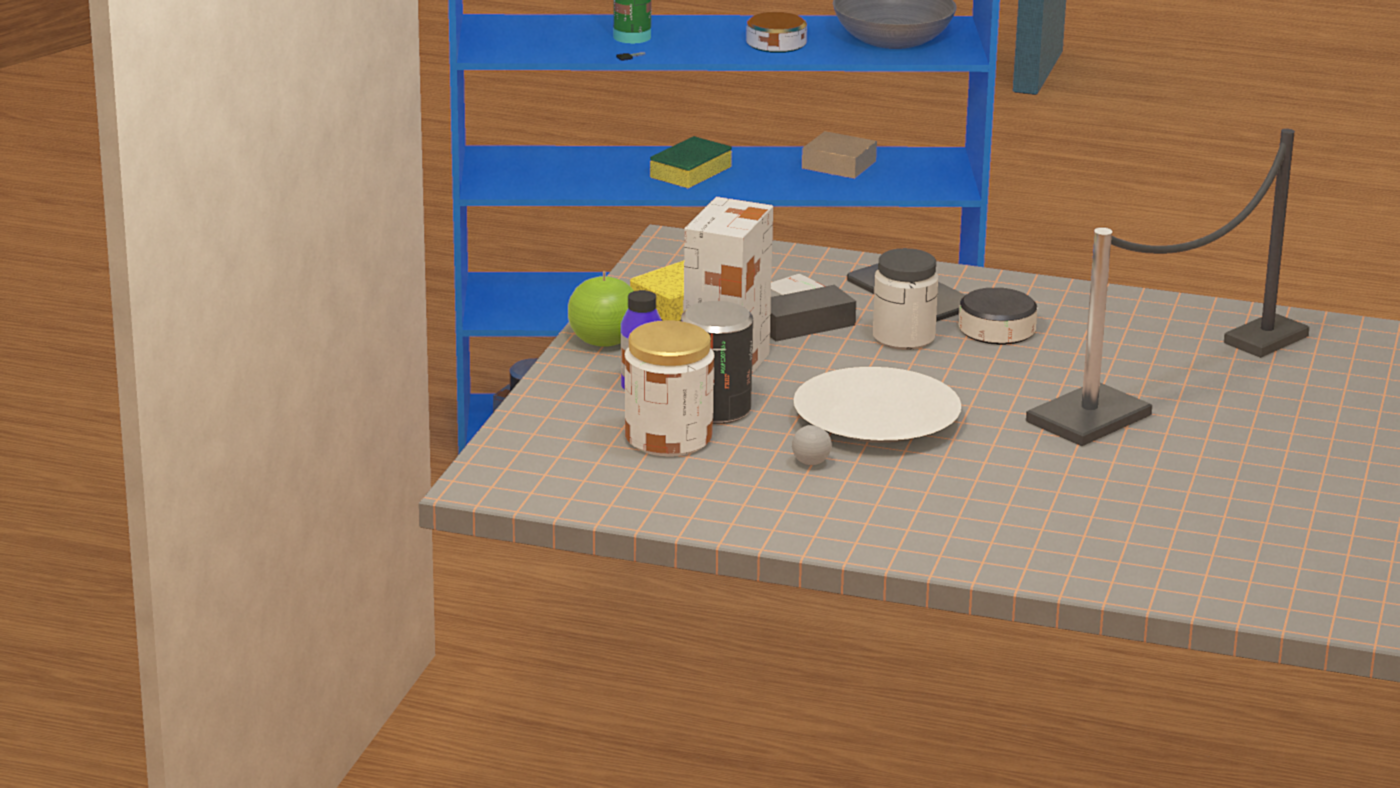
> Guess the length of the jar located at (905, 299). Roughly is fine.
Approximately 0.1 m.
> The can located at (997, 316) — depth? Roughly is fine.
Approximately 3.3 m.
> Along the viewing direction, how far away is the plate located at (877, 403)? Roughly is fine.
Approximately 3.2 m.
